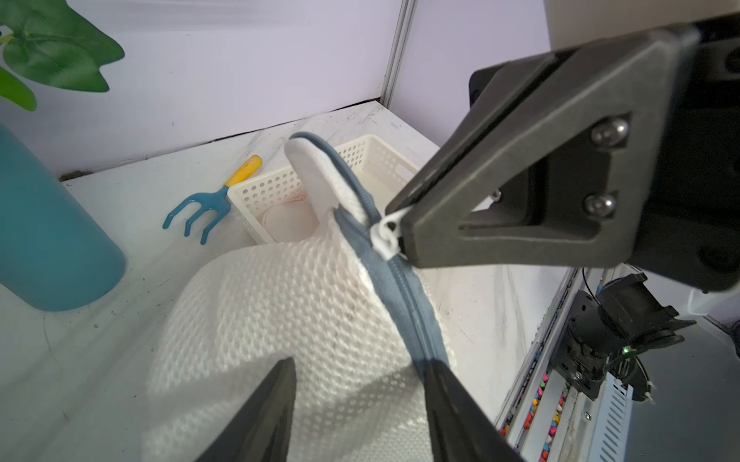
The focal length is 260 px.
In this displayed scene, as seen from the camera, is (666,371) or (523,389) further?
(666,371)

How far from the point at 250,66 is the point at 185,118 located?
6.48 inches

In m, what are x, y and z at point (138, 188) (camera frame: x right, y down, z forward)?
(-0.400, -0.066, 0.461)

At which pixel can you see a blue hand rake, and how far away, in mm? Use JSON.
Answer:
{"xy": [217, 203], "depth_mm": 459}

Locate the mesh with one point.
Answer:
(280, 304)

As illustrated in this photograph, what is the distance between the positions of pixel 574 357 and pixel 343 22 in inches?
31.58

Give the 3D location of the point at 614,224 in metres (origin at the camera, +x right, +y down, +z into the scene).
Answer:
(0.079, -0.001, 0.082)

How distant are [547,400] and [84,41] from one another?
0.631 m

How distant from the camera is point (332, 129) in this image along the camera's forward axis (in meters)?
0.714

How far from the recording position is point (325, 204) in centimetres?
9.8

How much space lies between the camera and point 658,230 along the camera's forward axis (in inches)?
3.19

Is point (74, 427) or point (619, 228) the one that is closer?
point (619, 228)

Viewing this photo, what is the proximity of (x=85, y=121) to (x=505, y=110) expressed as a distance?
1.999ft

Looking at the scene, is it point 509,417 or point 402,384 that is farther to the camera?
point 509,417

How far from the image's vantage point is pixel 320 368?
0.296 feet

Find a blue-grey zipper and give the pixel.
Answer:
[399,287]

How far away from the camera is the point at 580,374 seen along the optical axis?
41.3cm

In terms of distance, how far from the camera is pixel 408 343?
3.32 inches

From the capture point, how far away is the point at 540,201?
9.9 cm

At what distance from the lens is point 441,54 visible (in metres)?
0.733
